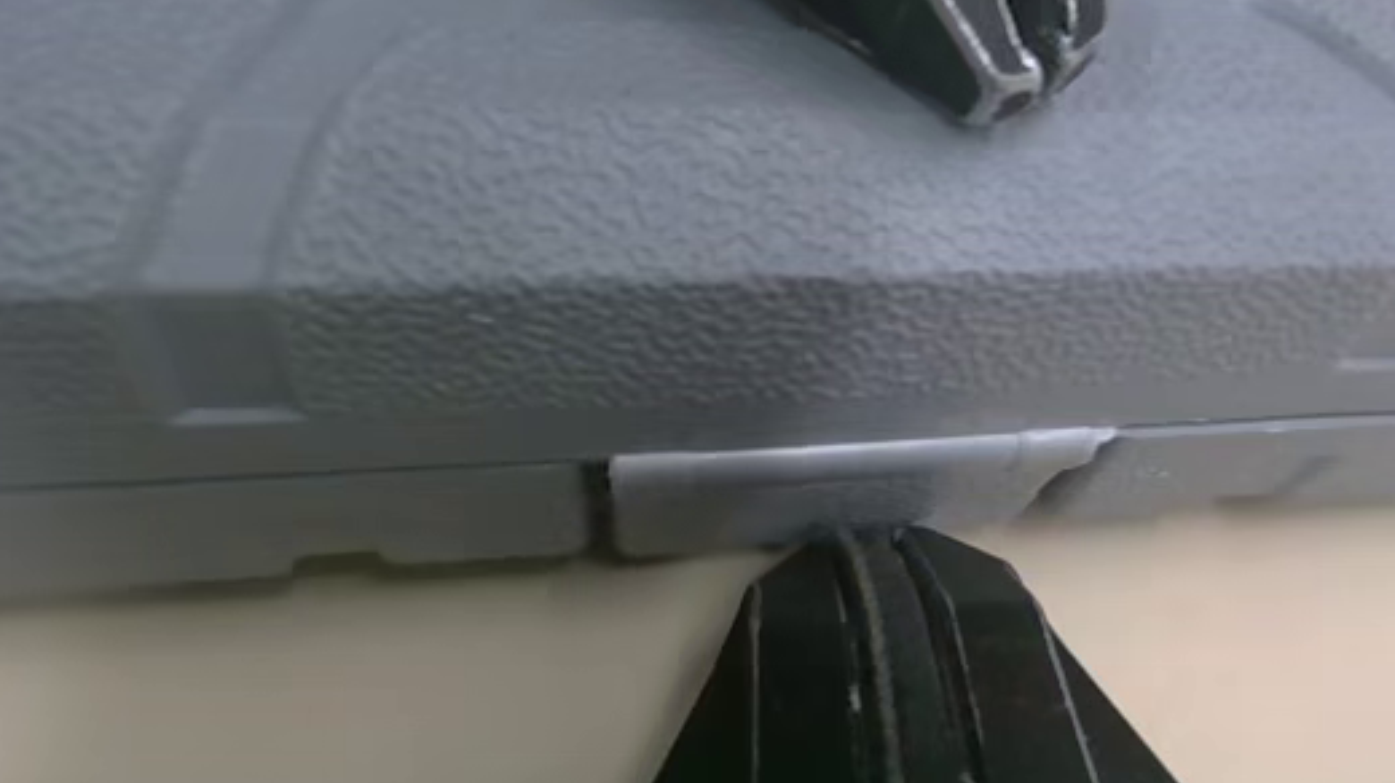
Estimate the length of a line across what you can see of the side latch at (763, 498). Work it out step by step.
Physical span ~ 3.7 cm
Edge pixels: (606, 508), (1050, 482)
Span in the image = sqrt((1050 - 606)**2 + (508 - 482)**2) = 445 px
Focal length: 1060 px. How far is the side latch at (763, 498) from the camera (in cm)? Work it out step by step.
Depth = focal length * physical span / span in the image = 1060 * 3.7 / 445 = 8.8 cm
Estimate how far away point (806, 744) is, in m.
0.065
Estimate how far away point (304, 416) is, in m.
0.067
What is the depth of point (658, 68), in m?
0.069
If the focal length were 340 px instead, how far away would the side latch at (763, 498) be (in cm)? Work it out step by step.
Depth = focal length * physical span / span in the image = 340 * 3.7 / 445 = 2.8 cm
